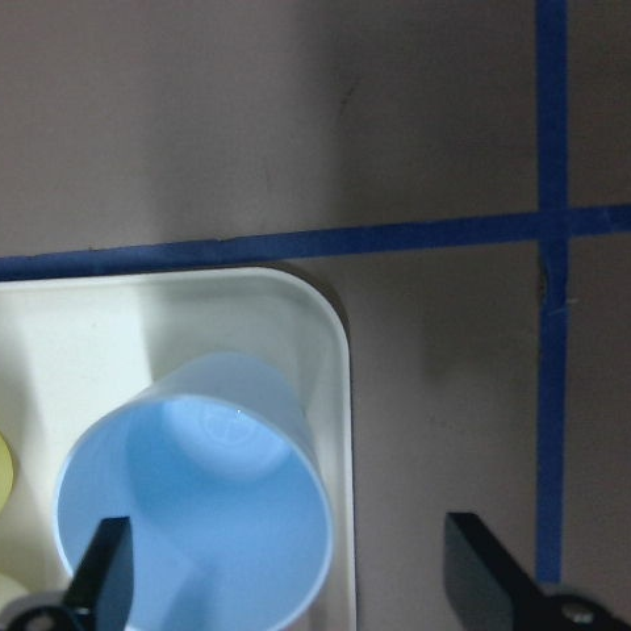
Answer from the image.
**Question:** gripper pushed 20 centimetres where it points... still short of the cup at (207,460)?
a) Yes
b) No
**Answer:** b)

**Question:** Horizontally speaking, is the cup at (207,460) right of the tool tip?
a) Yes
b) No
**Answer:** b)

